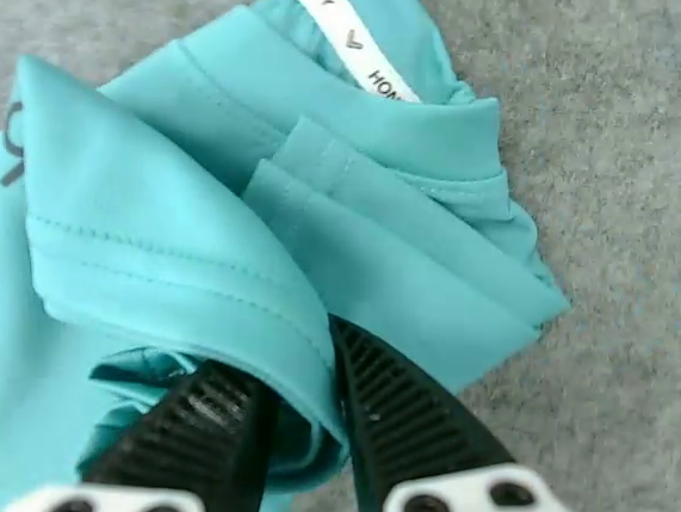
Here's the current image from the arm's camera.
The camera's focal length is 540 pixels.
Input: For this image, determine the depth of point (172,110).
Output: roughly 141 millimetres
Input: Please tell me the depth of point (636,448) as seen from the camera.
Output: roughly 190 millimetres
Input: Nearer to camera: point (580,406), or point (150,24)?
Output: point (150,24)
Input: Figure out whether point (464,423) or point (97,36) is nearer the camera.
Output: point (464,423)
Input: What is the distance between the camera and point (410,372)?
Output: roughly 105 millimetres
